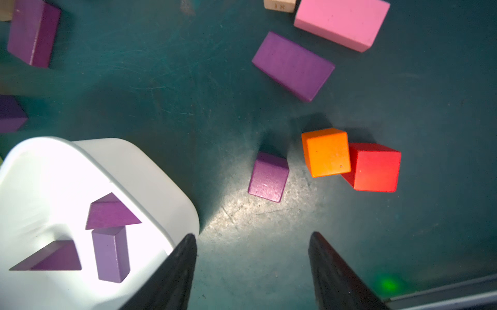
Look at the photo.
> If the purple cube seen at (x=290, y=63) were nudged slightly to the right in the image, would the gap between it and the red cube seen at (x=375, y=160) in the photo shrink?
Yes
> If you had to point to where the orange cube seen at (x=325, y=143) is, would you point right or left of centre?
Right
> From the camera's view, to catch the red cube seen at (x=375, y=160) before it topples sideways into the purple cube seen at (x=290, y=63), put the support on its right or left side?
Left
